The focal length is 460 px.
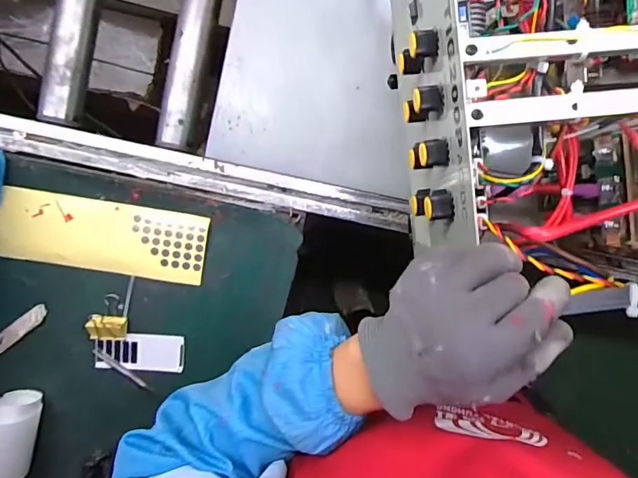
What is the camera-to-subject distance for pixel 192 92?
0.608 meters

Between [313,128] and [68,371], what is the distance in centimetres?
42.3

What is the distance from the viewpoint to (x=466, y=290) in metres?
0.264

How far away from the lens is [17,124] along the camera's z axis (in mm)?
612

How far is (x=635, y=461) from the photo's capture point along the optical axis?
20.16 inches

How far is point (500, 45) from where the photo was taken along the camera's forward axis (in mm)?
271

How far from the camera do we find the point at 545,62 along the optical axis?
284 mm

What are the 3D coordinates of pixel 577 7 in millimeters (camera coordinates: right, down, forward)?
(248, -223, 407)

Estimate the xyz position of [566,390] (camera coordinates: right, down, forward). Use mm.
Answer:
(307, 187, 552)

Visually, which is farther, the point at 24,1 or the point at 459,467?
the point at 24,1

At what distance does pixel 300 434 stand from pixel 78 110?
528 mm

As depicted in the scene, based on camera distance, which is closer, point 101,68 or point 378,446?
point 378,446

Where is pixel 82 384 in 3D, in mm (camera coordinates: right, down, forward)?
(-286, 177, 605)

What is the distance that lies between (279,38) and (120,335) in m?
0.421

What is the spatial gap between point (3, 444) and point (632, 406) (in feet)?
2.407

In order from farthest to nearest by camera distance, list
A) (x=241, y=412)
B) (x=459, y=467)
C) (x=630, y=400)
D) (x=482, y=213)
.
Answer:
(x=630, y=400) > (x=241, y=412) > (x=482, y=213) > (x=459, y=467)

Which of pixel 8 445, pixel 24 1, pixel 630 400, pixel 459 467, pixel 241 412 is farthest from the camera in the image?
pixel 24 1

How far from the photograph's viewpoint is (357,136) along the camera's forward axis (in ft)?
1.940

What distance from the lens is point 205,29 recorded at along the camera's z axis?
603mm

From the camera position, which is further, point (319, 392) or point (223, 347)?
point (223, 347)

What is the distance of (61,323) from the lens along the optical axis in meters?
0.598

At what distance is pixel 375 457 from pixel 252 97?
0.442 meters

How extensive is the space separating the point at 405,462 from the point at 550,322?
12.4 centimetres
